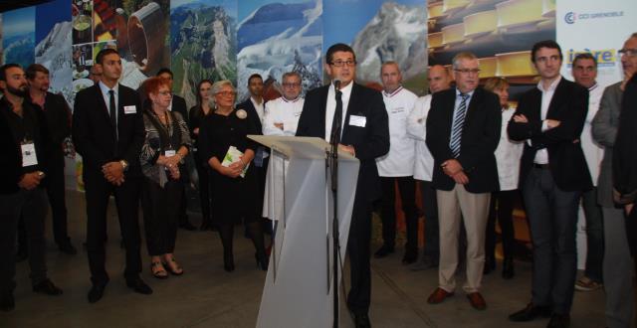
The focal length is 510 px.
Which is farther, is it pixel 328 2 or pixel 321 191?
pixel 328 2

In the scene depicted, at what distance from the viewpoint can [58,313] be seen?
11.6 feet

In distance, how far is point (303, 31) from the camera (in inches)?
253

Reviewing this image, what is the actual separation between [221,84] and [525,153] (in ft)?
8.29

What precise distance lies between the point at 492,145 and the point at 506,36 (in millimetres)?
1849

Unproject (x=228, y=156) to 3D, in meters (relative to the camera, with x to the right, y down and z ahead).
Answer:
(-0.77, -0.06, 4.37)

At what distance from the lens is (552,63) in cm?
305

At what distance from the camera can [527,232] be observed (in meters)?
4.73

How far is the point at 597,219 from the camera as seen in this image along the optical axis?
154 inches

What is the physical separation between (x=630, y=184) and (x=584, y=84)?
5.85ft

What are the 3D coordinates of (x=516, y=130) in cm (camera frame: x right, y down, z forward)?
(121, -20, 312)

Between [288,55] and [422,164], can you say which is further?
[288,55]

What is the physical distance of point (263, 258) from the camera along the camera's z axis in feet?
15.1

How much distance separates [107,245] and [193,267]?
4.92ft

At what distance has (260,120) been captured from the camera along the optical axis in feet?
17.0

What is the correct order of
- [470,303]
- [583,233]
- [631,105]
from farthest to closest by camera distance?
[583,233] > [470,303] > [631,105]

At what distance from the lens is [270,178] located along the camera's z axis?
189 inches

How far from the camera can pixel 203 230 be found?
21.0 ft

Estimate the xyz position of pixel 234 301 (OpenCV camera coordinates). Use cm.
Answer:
(-62, 101, 375)

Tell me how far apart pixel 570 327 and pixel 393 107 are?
2384mm

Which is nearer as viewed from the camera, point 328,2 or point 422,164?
point 422,164

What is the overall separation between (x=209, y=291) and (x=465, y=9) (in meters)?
3.53

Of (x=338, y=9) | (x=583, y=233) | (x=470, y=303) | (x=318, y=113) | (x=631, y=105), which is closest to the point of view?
(x=631, y=105)
